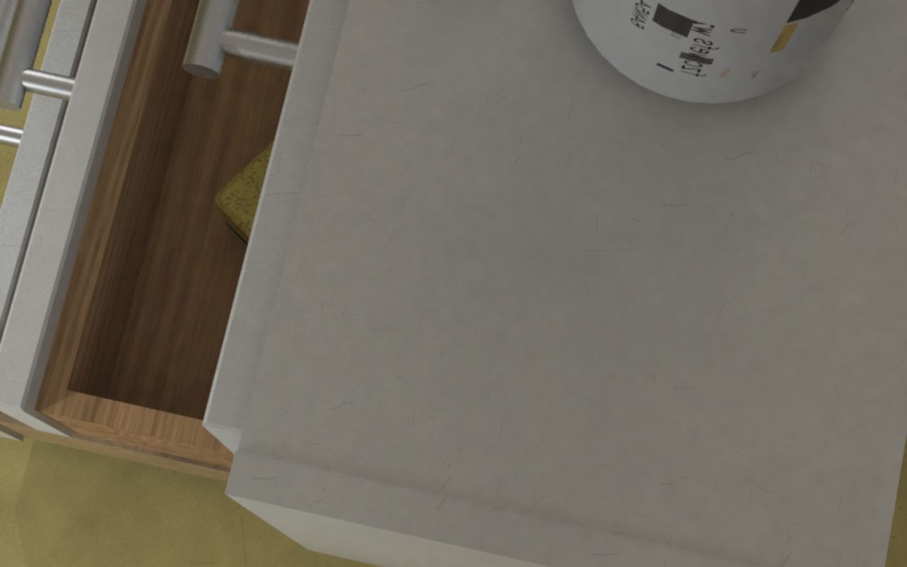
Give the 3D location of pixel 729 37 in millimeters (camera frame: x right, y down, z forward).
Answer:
(60, -54, 363)

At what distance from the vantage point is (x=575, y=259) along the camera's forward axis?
405 millimetres

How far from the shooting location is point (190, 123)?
0.58 metres

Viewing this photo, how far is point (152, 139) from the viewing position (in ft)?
1.79

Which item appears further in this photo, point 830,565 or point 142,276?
point 142,276

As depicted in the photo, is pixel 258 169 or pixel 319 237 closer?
pixel 319 237

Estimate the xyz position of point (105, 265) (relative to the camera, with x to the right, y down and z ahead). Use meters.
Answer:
(-0.108, -0.006, 0.519)

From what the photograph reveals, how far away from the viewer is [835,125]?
1.353 ft

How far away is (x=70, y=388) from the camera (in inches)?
20.02

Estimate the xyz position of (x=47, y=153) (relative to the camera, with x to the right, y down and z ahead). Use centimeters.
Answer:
(-14.5, -4.6, 59.2)

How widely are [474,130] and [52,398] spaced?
17.3 cm

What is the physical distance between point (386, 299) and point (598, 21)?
8.3 cm

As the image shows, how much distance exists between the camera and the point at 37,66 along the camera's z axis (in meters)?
0.68

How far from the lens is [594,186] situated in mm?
408

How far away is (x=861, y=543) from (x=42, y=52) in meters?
0.42

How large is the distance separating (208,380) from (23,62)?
12.1 cm

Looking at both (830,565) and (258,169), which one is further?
(258,169)

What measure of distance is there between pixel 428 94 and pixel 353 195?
3.2 cm

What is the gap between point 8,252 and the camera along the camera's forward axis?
1.918 ft

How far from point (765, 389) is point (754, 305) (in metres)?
0.02

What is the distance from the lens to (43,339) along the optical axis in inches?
19.55
